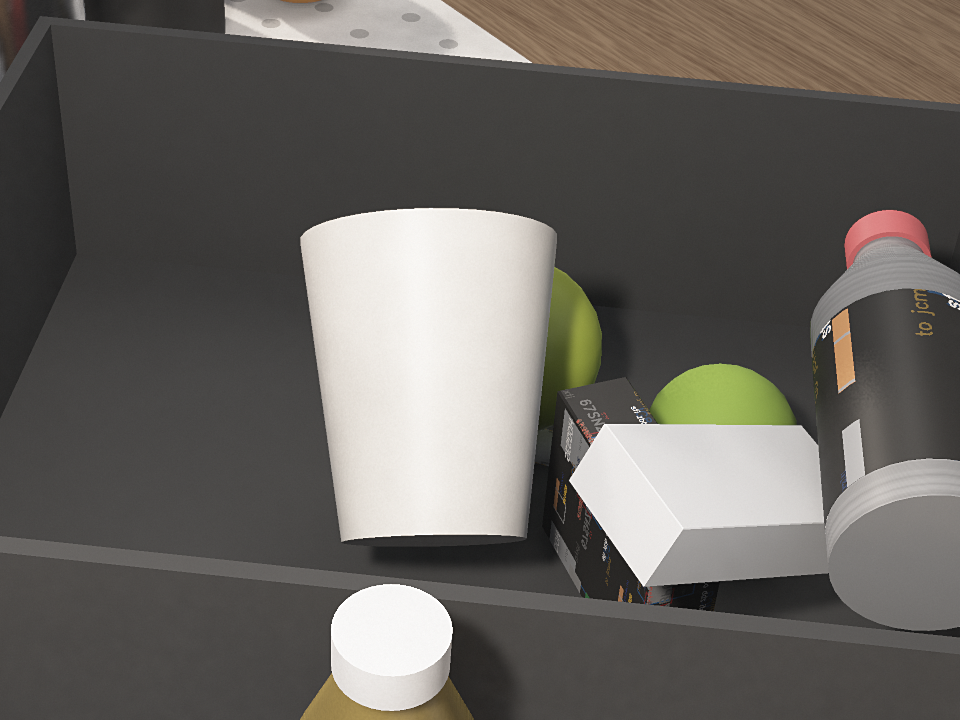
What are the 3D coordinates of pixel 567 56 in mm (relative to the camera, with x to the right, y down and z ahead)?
(144, -500, 2821)

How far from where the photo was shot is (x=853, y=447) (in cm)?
52.2

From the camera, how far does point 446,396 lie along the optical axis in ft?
1.837

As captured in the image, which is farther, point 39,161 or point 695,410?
point 39,161

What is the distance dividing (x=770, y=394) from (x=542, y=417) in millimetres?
87

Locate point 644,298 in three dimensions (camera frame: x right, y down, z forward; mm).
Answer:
(74, -28, 769)

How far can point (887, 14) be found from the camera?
118.10 inches

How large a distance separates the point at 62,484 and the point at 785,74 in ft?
7.576

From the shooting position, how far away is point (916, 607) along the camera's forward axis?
1.720 ft

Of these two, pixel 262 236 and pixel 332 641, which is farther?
pixel 262 236

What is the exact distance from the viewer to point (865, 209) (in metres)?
0.729

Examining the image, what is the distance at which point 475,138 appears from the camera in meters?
0.724

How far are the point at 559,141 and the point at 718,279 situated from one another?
0.099 metres

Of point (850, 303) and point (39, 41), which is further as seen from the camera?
point (39, 41)

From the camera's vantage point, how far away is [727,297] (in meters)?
0.765

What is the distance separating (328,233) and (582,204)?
0.192 meters

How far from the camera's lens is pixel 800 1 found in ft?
9.904

